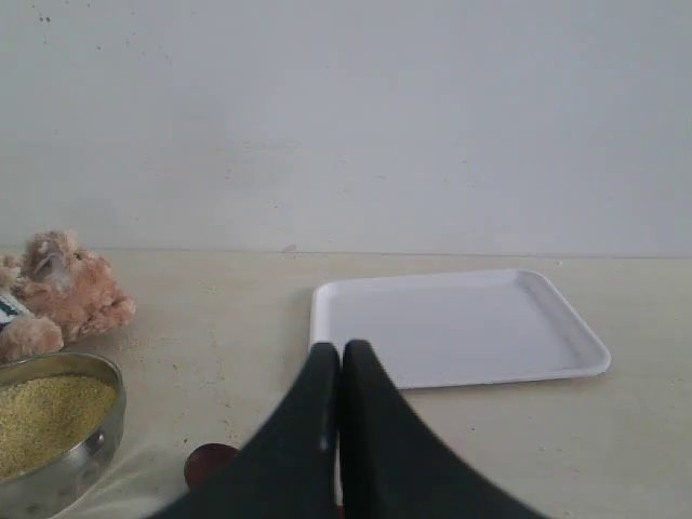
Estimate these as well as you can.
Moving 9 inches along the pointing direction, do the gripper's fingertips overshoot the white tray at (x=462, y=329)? no
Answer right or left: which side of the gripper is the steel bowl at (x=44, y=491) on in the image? left
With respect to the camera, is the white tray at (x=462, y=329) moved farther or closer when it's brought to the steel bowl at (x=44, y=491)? closer
